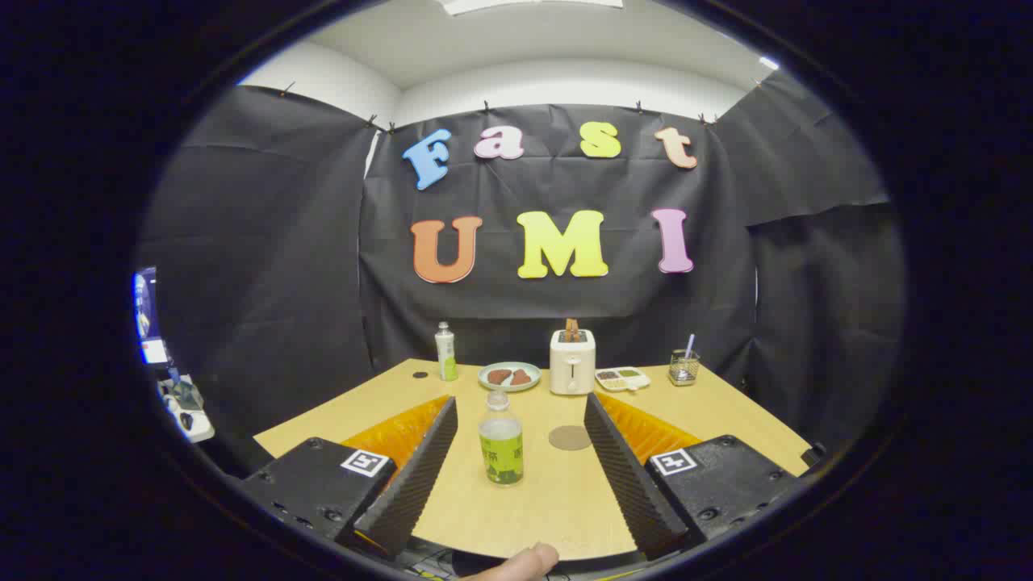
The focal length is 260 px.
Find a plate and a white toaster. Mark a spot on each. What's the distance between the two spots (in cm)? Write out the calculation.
Plate: at (511, 365), depth ≈ 87.7 cm
White toaster: at (571, 353), depth ≈ 65.1 cm
Difference in the image plane ≈ 20.0 cm
Depth difference = 87.7 - 65.1 = 22.6 cm
Distance = √(difference in the image plane² + depth difference²) = √(20.0² + 22.6²) = 30.2 cm
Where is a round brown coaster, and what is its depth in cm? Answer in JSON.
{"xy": [568, 436], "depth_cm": 43.0}
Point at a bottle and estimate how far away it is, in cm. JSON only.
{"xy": [500, 428], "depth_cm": 29.4}
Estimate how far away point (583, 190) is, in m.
0.967
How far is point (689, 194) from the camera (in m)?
0.881
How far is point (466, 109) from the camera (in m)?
0.991
